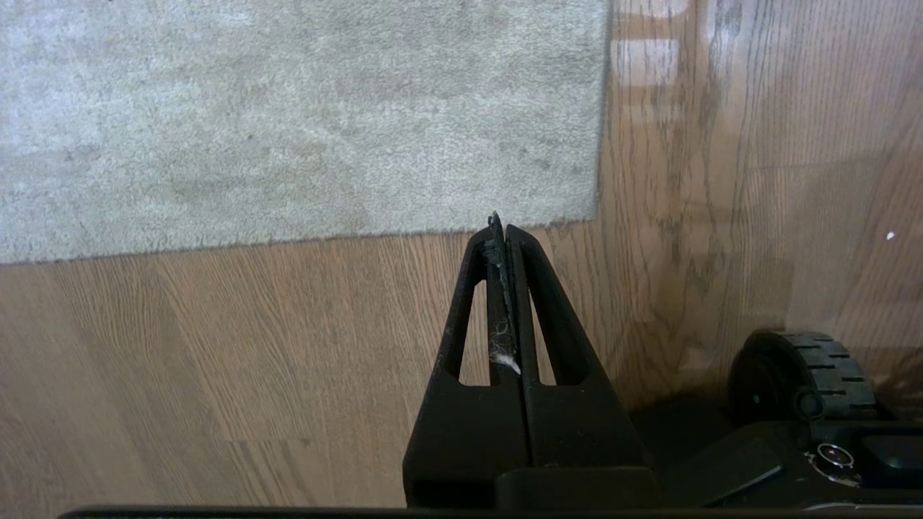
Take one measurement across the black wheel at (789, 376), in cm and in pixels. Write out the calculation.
Physical span ≈ 13.3 cm
Edges: (729, 378), (864, 374)
Apparent span = √((864 − 729)² + (378 − 374)²) = 135 px
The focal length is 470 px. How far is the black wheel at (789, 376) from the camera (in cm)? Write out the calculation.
Distance = focal length × physical span / apparent span = 470 × 13.3 / 135 = 46.3 cm
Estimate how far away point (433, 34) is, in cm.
41.3
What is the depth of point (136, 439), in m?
0.634
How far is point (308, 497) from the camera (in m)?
0.665
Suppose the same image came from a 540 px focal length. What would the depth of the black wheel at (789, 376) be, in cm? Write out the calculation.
Distance = focal length × physical span / apparent span = 540 × 13.3 / 135 = 53.2 cm
